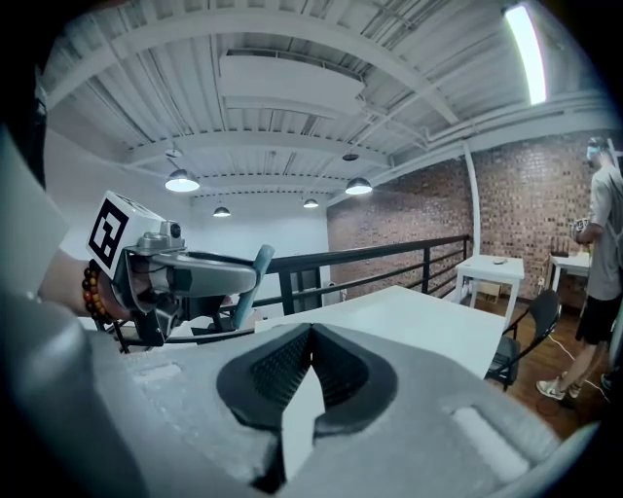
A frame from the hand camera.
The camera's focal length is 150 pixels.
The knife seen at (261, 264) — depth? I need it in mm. 148 mm.
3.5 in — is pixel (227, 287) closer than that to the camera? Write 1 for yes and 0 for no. 0
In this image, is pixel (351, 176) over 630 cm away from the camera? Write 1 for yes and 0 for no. 0
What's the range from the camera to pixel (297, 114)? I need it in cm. Somewhere near 159.0 cm.
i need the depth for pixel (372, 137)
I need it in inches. About 85.9 in.
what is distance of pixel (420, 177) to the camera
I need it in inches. Pixel (420, 177) sits about 91.3 in away.
